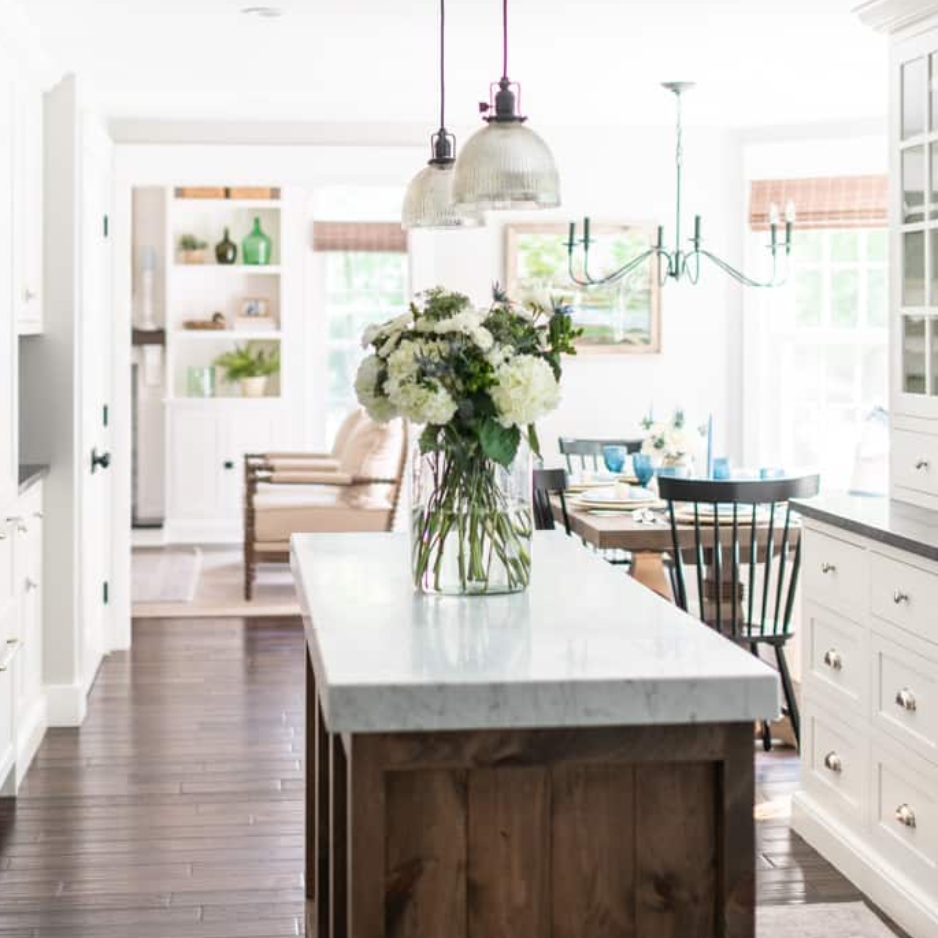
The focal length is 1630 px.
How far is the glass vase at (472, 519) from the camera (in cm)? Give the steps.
Opposite edges: (442, 446), (442, 596)
Physical span: about 28.1 cm
Apparent span = 596 - 446 = 150 px
Distance = focal length * physical span / apparent span = 1630 * 28.1 / 150 = 305.4 cm
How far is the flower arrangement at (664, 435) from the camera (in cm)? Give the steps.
Opposite edges: (674, 409), (674, 468)
Physical span: about 23.4 cm
Apparent span = 468 - 409 = 59 px
Distance = focal length * physical span / apparent span = 1630 * 23.4 / 59 = 646.5 cm
